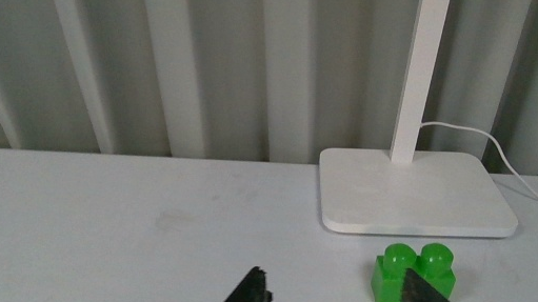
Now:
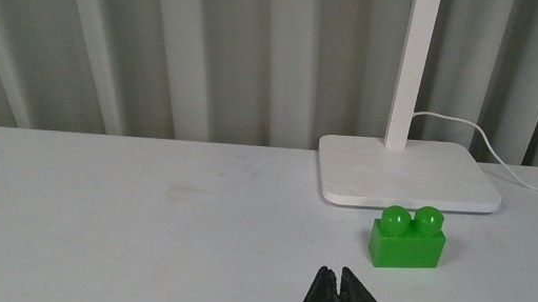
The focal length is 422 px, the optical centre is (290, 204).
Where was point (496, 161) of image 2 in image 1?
[511, 174]
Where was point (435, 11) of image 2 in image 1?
[442, 16]
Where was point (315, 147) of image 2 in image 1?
[316, 162]
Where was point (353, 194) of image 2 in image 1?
[354, 220]
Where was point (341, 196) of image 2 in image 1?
[341, 223]
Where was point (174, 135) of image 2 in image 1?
[168, 149]
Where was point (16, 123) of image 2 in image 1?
[4, 142]
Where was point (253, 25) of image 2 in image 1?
[245, 33]
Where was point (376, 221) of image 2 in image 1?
[379, 258]
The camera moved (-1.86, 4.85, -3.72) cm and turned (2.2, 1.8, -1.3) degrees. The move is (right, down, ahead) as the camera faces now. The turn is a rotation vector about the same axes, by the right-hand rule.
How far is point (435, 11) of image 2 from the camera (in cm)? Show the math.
In image 1: (442, 16)
Lens distortion: small
Corrected for the turn = (442, 16) rotated by (-2.2, -1.8, 1.3) degrees = (429, 40)
Disparity in y = 40 - 11 = 29 px
Pixels from centre = 40 - 204 = -164 px
Depth = (focal length * move down - pixels from centre * move ahead) / disparity = (422 * 4.85 - (-164) * (-3.72)) / 29 = (2046.7 - 610.08) / 29 = 1436.62 / 29 = 49.5 cm
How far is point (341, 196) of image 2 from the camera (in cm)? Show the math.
In image 1: (341, 223)
Lens distortion: small
Corrected for the turn = (341, 223) rotated by (-2.2, -1.8, 1.3) degrees = (327, 240)
Disparity in y = 240 - 196 = 44 px
Pixels from centre = 240 - 204 = 36 px
Depth = (focal length * move down - pixels from centre * move ahead) / disparity = (422 * 4.85 - 36 * (-3.72)) / 44 = (2046.7 - (-133.92)) / 44 = 2180.62 / 44 = 49.6 cm
